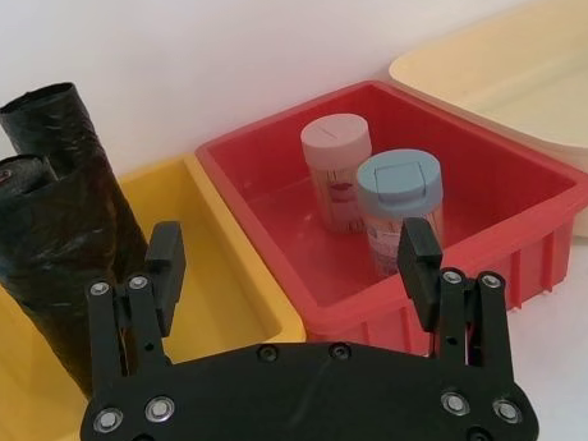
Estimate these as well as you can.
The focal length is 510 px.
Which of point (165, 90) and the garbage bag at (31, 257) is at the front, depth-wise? The garbage bag at (31, 257).
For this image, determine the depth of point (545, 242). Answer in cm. The camera is 30 centimetres from point (545, 242).
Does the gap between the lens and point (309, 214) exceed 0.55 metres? no
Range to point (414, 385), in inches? 4 inches, roughly.
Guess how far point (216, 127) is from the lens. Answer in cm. 43 centimetres.
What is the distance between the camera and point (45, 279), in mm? The camera is 232 millimetres from point (45, 279).
